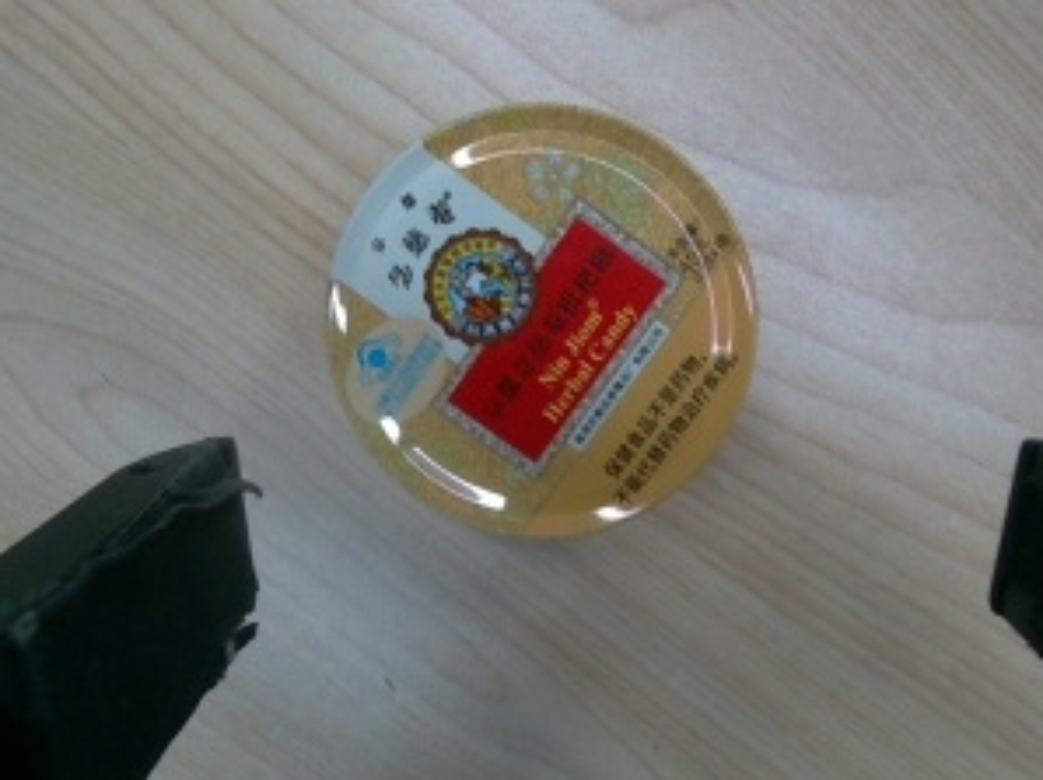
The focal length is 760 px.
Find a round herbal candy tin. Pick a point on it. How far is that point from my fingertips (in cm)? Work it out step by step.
Where the fingertips would meet: pixel (618, 463), depth ≈ 11.2 cm
Round herbal candy tin: pixel (540, 299), depth ≈ 12.2 cm
Ahead = object depth − fingertip depth = 12.2 − 11.2 = 1.0 cm
Right of the fingertips ≈ -1.2 cm
Down from the fingertips ≈ -2.6 cm
Distance = √(ahead² + right² + down²) = √(1.0² + (-1.2)² + (-2.6)²) = 3.0 cm
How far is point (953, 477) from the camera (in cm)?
15.1
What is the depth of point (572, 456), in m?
0.12
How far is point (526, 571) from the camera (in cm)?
15.3
